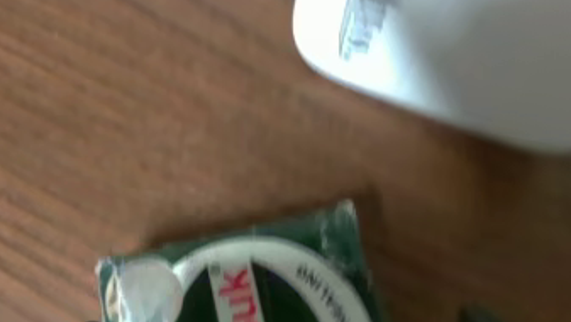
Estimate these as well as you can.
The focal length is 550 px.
- measured depth of pixel (241, 112): 0.164 metres
- distance camera to pixel (404, 109): 0.166 metres
- pixel (529, 297) depth estimate: 0.151 metres
- pixel (321, 14) range from camera: 0.141 metres
- viewer distance to pixel (566, 175): 0.162 metres
- depth of pixel (405, 68): 0.146 metres
- pixel (431, 24) range from camera: 0.131 metres
